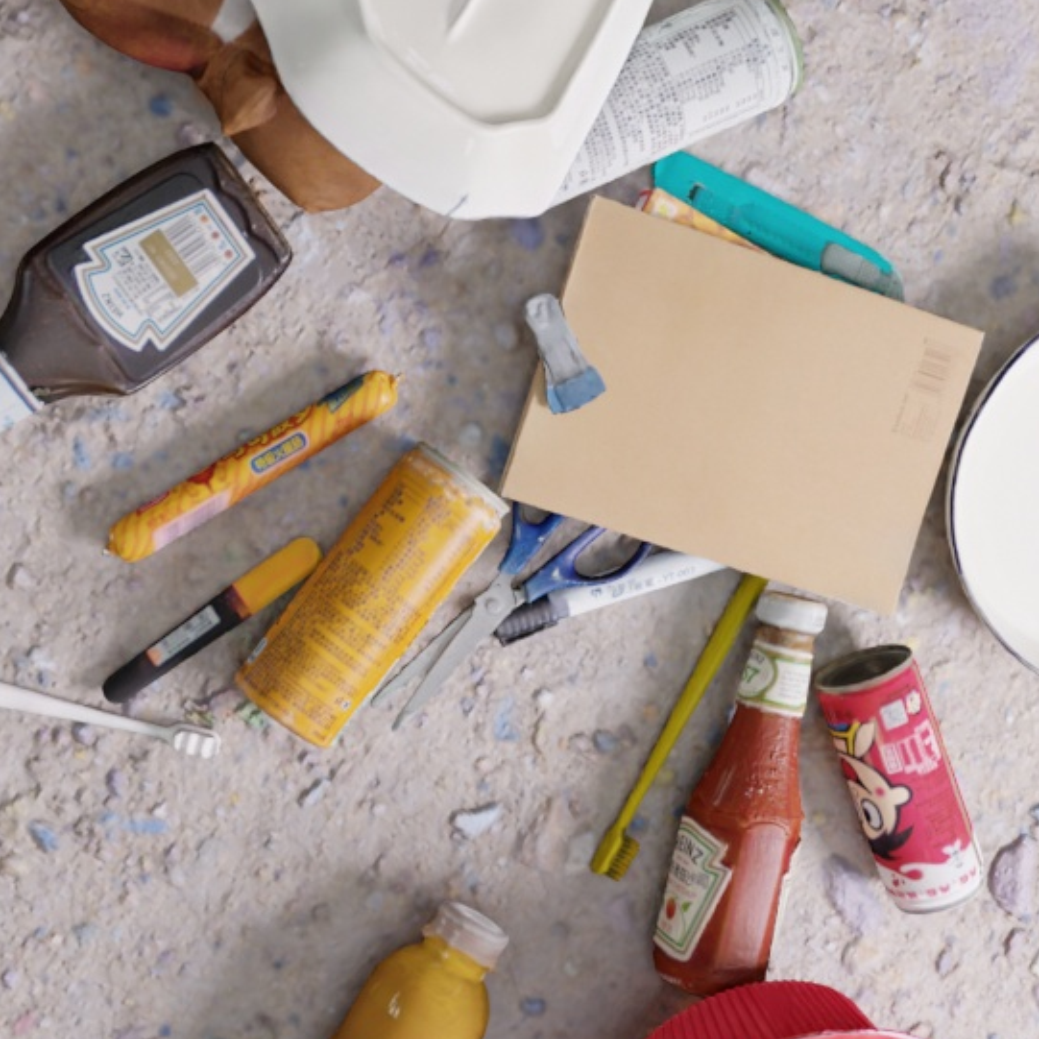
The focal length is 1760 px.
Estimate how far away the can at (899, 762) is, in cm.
91.0
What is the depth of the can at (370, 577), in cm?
83.4
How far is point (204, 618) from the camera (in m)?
0.83
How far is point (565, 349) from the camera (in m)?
0.81
